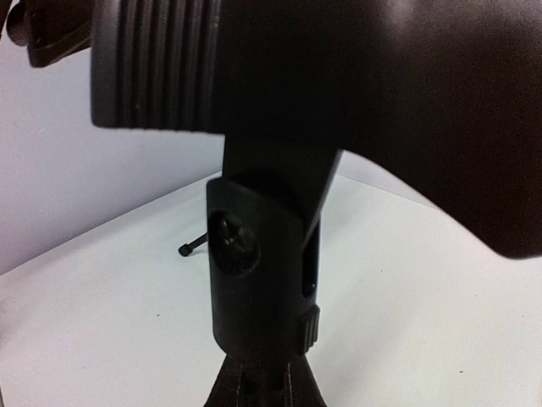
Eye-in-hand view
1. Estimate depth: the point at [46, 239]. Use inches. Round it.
~17 in
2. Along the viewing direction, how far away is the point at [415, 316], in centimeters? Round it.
~30 cm
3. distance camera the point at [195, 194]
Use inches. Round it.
~23 in
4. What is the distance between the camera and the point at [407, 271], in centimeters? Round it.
~36 cm
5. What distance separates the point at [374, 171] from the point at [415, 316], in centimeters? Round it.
~36 cm
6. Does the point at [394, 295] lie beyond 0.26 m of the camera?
Yes
